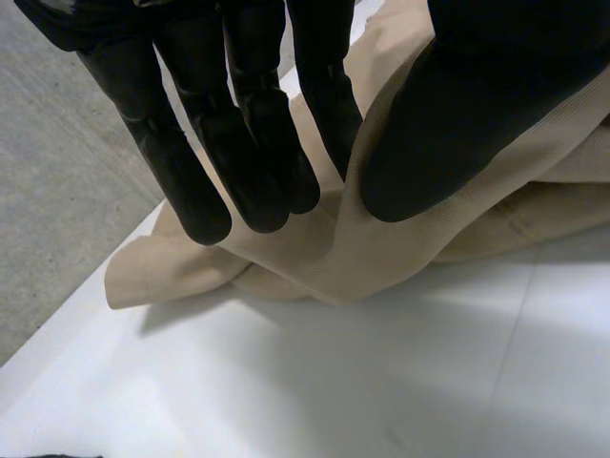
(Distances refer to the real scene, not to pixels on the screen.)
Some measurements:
Prompt: Straight-line distance, the point at column 74, row 231 to the point at column 71, row 245? Answer in a sentence.
Response: I'd say 20 mm.

Prompt: please estimate depth for the point at column 437, row 401
Answer in a sentence.
Response: It's 120 mm away.

Prompt: Taking the point at column 246, row 201 as the reference, how far behind it is the point at column 111, row 141 in depth? Tell me briefly.
Response: Just about 415 mm.

Prompt: Guess how far the point at column 152, row 135 is from the lens. Answer in a sentence.
Response: Its depth is about 120 mm.

Prompt: Please report the distance between the lens and the point at column 71, row 245. Tell me briefly.
Response: Somewhere near 508 mm.

Prompt: Depth estimate for the point at column 74, row 231, please. Tell me briefly.
Response: Roughly 511 mm.

